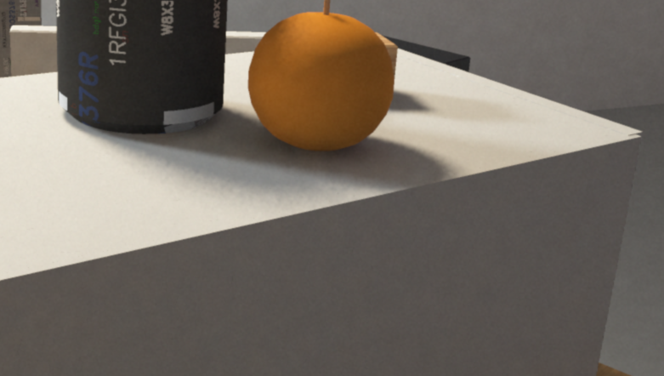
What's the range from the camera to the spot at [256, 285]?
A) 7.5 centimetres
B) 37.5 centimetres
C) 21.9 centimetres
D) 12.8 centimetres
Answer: B) 37.5 centimetres
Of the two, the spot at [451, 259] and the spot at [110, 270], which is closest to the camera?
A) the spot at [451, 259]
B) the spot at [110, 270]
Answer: B) the spot at [110, 270]
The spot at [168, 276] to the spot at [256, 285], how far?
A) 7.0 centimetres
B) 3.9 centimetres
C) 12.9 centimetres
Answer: B) 3.9 centimetres
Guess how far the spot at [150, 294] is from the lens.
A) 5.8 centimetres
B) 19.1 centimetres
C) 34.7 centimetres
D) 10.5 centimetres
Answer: C) 34.7 centimetres
